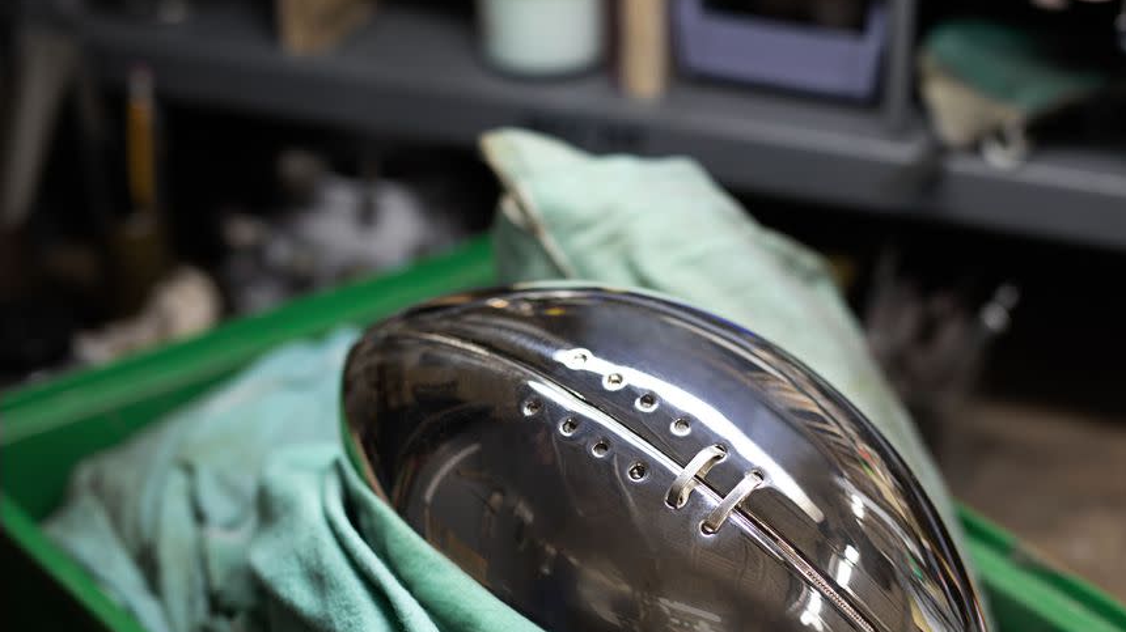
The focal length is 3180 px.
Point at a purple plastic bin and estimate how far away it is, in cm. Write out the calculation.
Position in the image: (773, 43)
Endpoints: (673, 17), (879, 72)
Span in pixels = sqrt((879 - 673)**2 + (72 - 17)**2) = 213 px
Physical span ~ 11.9 cm
Distance from the camera = focal length * physical span / span in pixels = 3180 * 11.9 / 213 = 177.7 cm
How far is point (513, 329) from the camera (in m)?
1.312
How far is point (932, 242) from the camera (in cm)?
201.5
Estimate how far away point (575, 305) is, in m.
1.317
